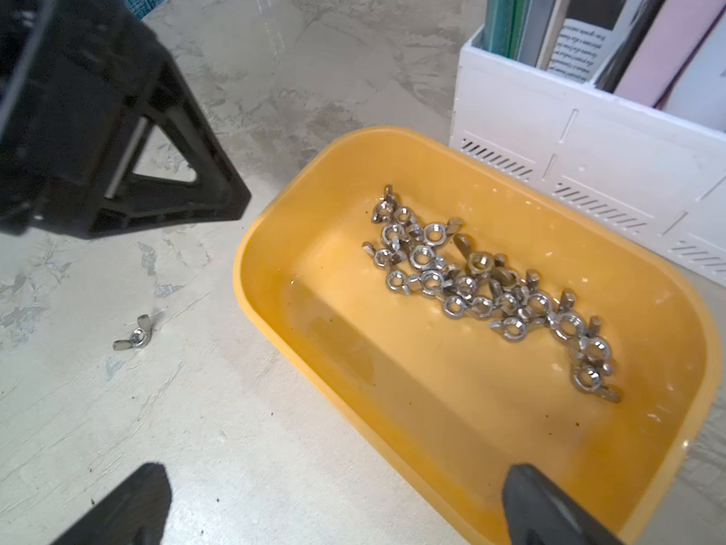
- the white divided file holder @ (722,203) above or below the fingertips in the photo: Above.
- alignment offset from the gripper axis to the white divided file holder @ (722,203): 22 cm right, 4 cm up.
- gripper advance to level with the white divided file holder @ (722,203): 14 cm.
